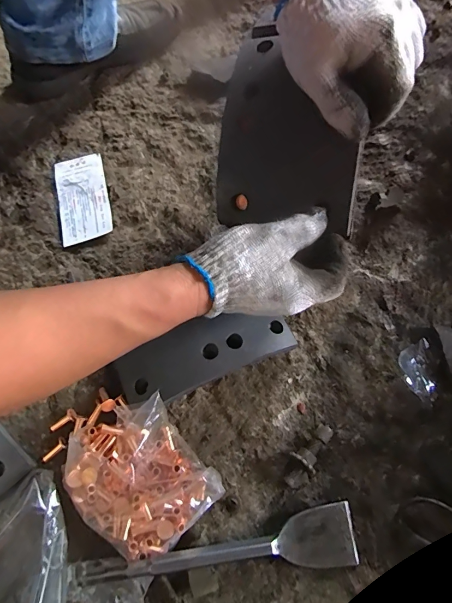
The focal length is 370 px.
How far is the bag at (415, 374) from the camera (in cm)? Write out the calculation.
Opposite edges: (412, 344), (429, 402)
Real size ≈ 6.4 cm
Apparent size = √((429 - 412)² + (402 - 344)²) = 60 px
Distance = focal length · real size / apparent size = 370 · 6.4 / 60 = 39.5 cm
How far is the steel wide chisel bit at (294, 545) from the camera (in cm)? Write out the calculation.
Opposite edges: (74, 567), (353, 532)
Real size ≈ 24.6 cm
Apparent size = √((353 - 74)² + (567 - 532)²) = 281 px
Distance = focal length · real size / apparent size = 370 · 24.6 / 281 = 32.4 cm
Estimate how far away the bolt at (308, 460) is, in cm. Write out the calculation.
Opposite edges: (322, 423), (291, 489)
Real size ≈ 7.0 cm
Apparent size = √((322 - 291)² + (489 - 423)²) = 73 px
Distance = focal length · real size / apparent size = 370 · 7.0 / 73 = 35.5 cm
